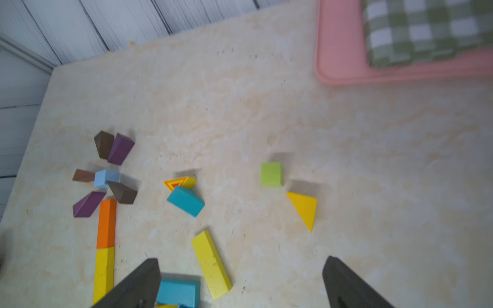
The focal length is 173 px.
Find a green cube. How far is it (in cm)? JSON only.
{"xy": [271, 173], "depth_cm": 24.8}
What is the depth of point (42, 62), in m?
0.564
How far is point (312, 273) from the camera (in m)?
0.231
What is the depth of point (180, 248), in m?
0.300
